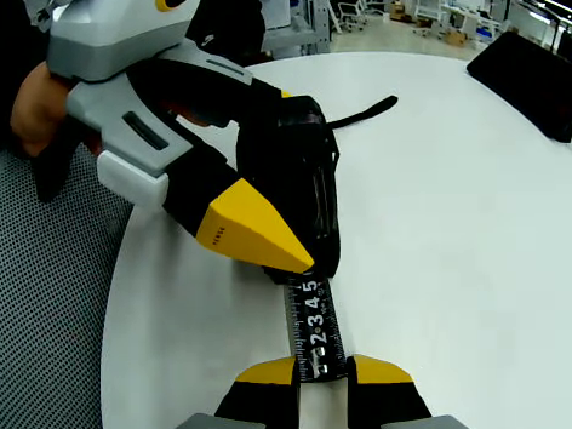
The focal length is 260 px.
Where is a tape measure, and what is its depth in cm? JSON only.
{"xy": [315, 337], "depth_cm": 11.1}
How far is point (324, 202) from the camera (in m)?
0.121
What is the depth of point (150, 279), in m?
0.157
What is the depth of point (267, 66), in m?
0.381
